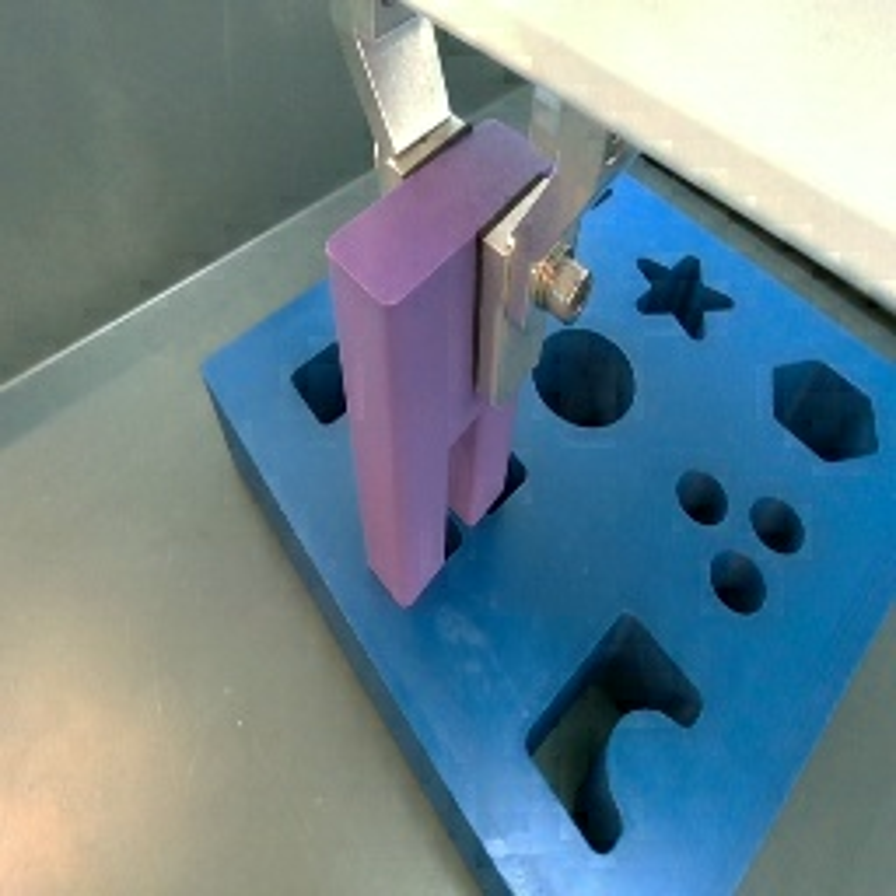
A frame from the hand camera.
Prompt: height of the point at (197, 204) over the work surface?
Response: 1 inch

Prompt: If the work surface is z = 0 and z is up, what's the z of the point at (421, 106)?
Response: 6 inches

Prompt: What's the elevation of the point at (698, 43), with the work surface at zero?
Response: 7 inches

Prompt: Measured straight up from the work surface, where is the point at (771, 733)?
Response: 2 inches

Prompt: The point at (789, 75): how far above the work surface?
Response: 7 inches

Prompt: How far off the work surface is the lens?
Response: 9 inches

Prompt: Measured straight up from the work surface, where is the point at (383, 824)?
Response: 0 inches

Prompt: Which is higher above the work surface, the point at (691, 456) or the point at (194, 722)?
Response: the point at (691, 456)

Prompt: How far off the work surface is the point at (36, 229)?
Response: 2 inches

